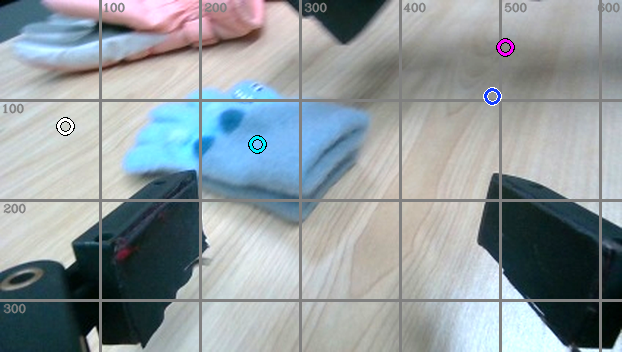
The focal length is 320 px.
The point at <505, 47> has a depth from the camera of 23.7 cm.
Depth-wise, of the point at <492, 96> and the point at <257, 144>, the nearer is the point at <257, 144>.
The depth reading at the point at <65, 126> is 23.0 cm.
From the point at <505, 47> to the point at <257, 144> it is 20.8 cm.
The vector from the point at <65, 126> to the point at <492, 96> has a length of 29.6 cm.
